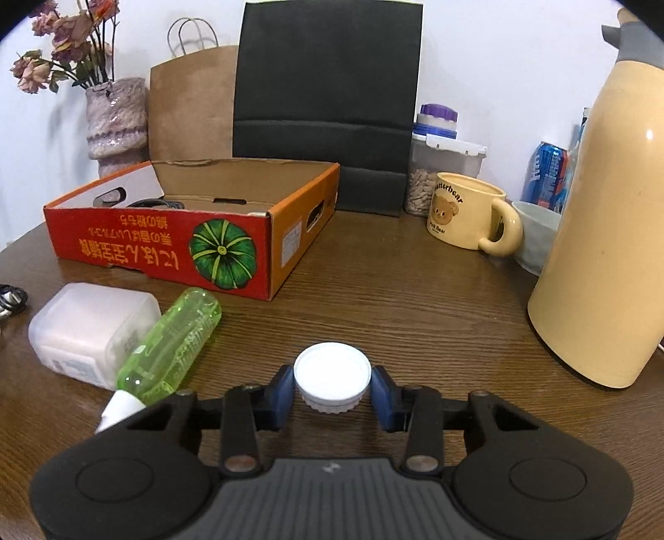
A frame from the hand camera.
> Depth ordering question: pixel (204,139) in front of pixel (358,414) relative to the camera? Format: JSON
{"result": false}
> Depth ordering question: pixel (106,254) in front of pixel (397,234) relative to the camera? Format: JSON
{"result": true}
> Depth ordering question: pixel (433,258) in front of pixel (219,166) relative to the camera? Format: JSON
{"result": true}
> Where along the depth axis is pixel (312,128), counting from the camera (millimetres)? No need to be exact. Format: JSON
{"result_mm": 380}
> Between pixel (358,414) and pixel (106,254), how far is it (millimetres)? No need to be exact. Format: JSON
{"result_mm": 287}
> If you stretched a string from pixel (204,139) straight to pixel (312,128), how long would it be (millimetres)? No need to be exact. Format: JSON
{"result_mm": 196}
